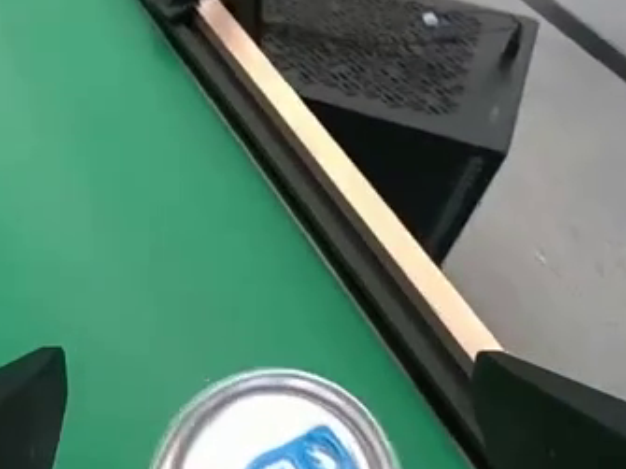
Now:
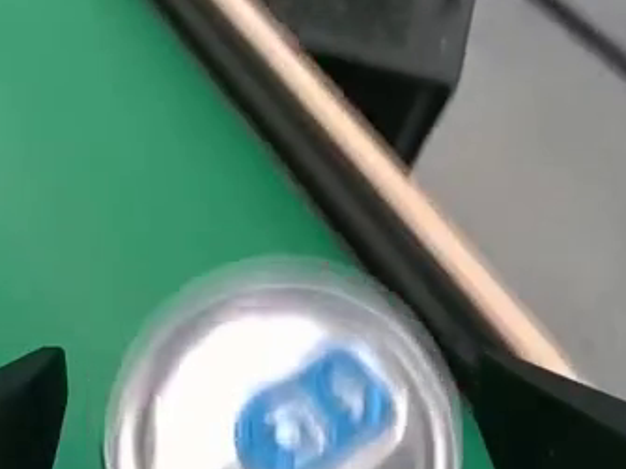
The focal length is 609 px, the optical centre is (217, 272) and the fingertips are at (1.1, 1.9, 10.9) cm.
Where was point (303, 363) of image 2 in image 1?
[293, 435]
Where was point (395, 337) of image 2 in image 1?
[365, 418]
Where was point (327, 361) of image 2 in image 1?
[311, 434]
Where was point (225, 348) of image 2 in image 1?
[238, 420]
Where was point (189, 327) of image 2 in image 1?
[214, 401]
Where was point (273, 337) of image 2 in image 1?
[272, 412]
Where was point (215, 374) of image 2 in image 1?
[229, 439]
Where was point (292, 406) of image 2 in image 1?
[283, 466]
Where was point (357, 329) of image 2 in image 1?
[337, 412]
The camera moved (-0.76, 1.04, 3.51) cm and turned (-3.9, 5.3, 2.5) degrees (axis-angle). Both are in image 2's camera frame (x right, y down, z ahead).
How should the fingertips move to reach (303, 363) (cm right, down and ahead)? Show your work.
Same point in image 1: (293, 435)
Lens distortion: small
Without the rotation = (293, 435) rotated by (3.9, -5.3, -2.5) degrees = (242, 388)
Shift in x = 242 - 303 = -61 px
Pixels from centre = 242 - 217 = 25 px
Depth = (focal length · move right - pixels from centre · move ahead) / shift = (609 · (-0.76) - 25 · 3.51) / (-61) = (-462.84 - 87.75) / (-61) = -550.59 / (-61) = 9.0 cm
Right of the camera = (x - centre x) · depth / focal length = (303 - 217) · 9.0 / 609 = 1.3 cm
Down from the camera = (y - centre y) · depth / focal length = (363 - 272) · 9.0 / 609 = 1.3 cm
From the fingertips = (right, down, depth) - fingertips = (1.3, 1.3, 9.0) - (1.1, 1.9, 10.9) = (0.2, -0.6, -1.9) cm
If I closed now, would that point be between the fingertips? maybe
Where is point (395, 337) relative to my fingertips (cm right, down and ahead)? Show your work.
Same point in image 1: (365, 418)
Lens distortion: small
Without the rotation = (365, 418) rotated by (3.9, -5.3, -2.5) degrees = (310, 367)
Shift in x = 310 - 395 = -85 px
Pixels from centre = 310 - 217 = 93 px
Depth = (focal length · move right - pixels from centre · move ahead) / shift = (609 · (-0.76) - 93 · 3.51) / (-85) = (-462.84 - 326.43) / (-85) = -789.27 / (-85) = 9.3 cm
Right of the camera = (x - centre x) · depth / focal length = (395 - 217) · 9.3 / 609 = 2.7 cm
Down from the camera = (y - centre y) · depth / focal length = (337 - 272) · 9.3 / 609 = 1.0 cm
From the fingertips = (right, down, depth) - fingertips = (2.7, 1.0, 9.3) - (1.1, 1.9, 10.9) = (1.6, -0.9, -1.6) cm
If I closed now, would that point be between the fingertips? maybe
